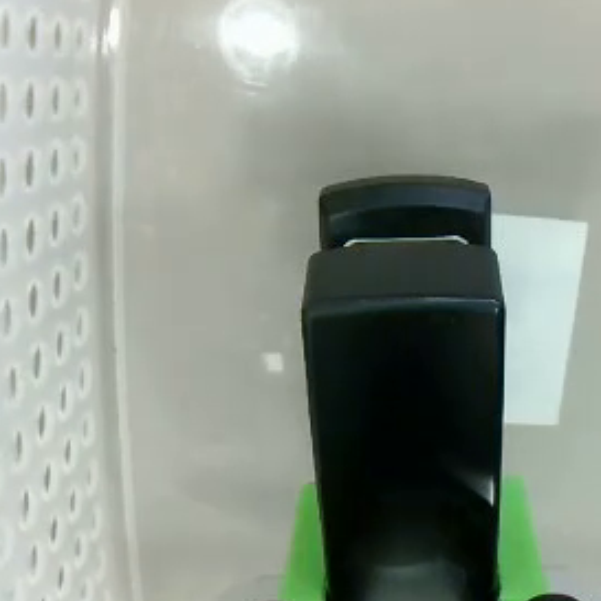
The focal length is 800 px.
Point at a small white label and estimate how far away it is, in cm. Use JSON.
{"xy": [544, 322], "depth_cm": 18.4}
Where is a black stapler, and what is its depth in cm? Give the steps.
Position in the image: (403, 492)
Edge pixels: (315, 471), (498, 471)
Size in pixels = 498 - 315 = 183 px
True size ≈ 2.5 cm
Depth = focal length * true size / size in pixels = 800 * 2.5 / 183 = 10.9 cm
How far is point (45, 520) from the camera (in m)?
0.145
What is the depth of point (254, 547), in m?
0.192
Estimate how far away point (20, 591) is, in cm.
13.3
